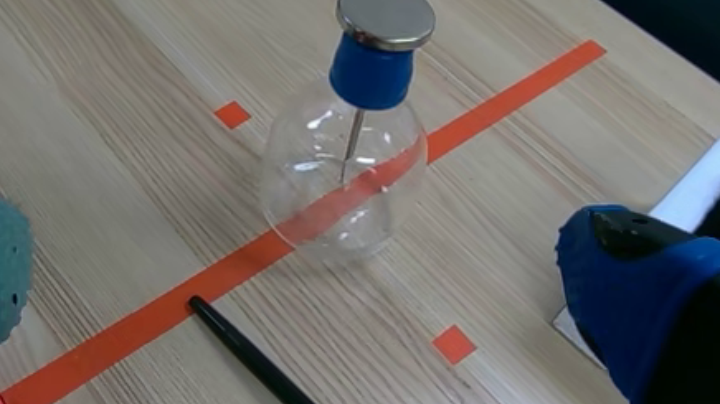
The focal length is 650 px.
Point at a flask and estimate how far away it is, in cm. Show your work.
Position in the image: (345, 157)
Edge pixels: (291, 100), (424, 144)
Apparent size = √((424 − 291)² + (144 − 100)²) = 140 px
True size ≈ 7.7 cm
Distance from the camera = focal length × true size ÷ apparent size = 650 × 7.7 ÷ 140 = 35.8 cm
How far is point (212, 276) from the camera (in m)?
0.375
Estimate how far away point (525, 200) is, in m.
0.453
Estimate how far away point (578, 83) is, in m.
0.543
